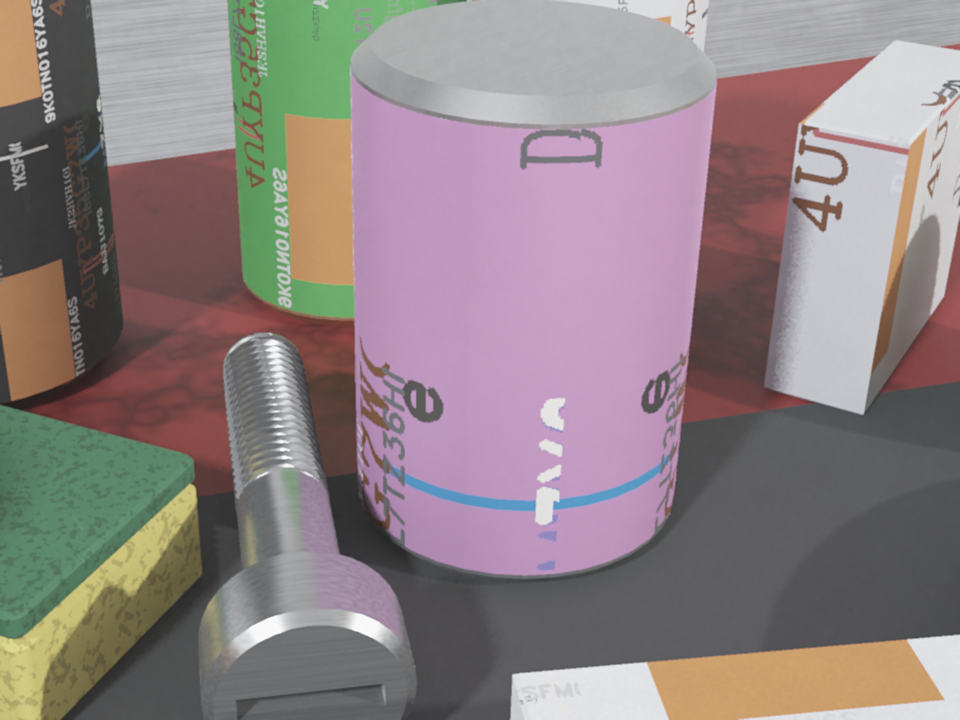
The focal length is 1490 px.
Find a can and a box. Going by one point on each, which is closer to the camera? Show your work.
Can: at (524, 279), depth ≈ 28.5 cm
Box: at (868, 227), depth ≈ 36.8 cm
Compare the depths: 28.5 < 36.8
Closer: can
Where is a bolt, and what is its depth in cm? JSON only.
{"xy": [301, 602], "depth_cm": 25.5}
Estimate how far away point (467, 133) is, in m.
0.27
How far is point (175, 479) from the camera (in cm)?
30.2
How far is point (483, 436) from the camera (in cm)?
30.3
